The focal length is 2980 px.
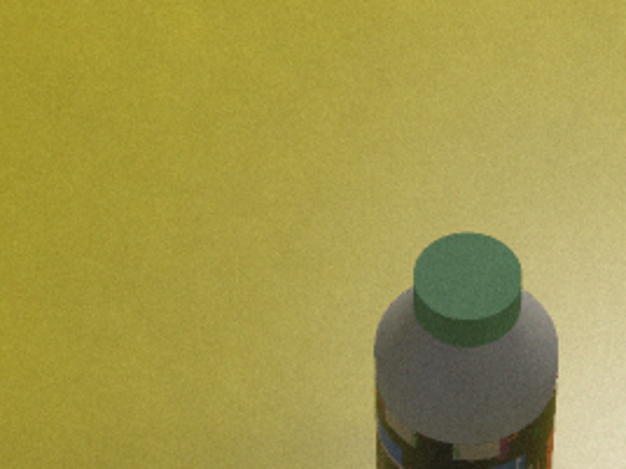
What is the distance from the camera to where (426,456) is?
2.797 feet

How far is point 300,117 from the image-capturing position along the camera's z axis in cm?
100.2

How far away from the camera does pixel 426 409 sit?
836 millimetres

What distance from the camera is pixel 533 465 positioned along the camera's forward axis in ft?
2.845

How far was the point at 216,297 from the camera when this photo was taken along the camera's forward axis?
37.71 inches

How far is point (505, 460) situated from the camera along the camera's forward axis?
854 mm

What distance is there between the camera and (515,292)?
0.819m

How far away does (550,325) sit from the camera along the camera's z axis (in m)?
0.849
